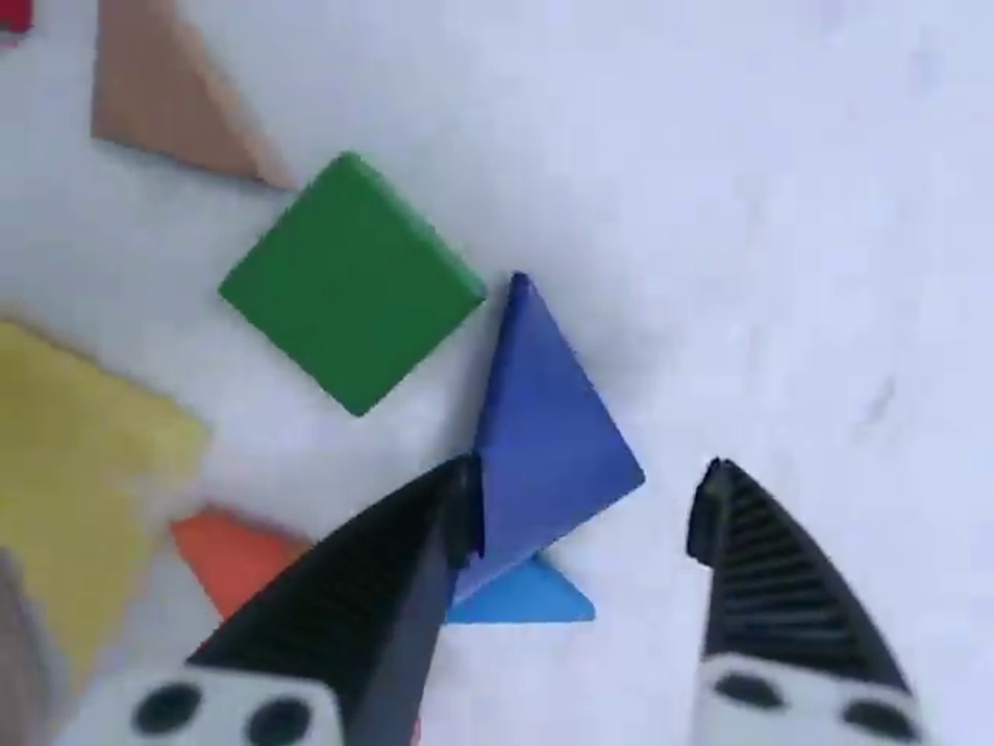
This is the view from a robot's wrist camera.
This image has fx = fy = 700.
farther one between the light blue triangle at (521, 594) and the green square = the light blue triangle
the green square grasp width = 1.4 inches
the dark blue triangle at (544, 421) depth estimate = 5.1 inches
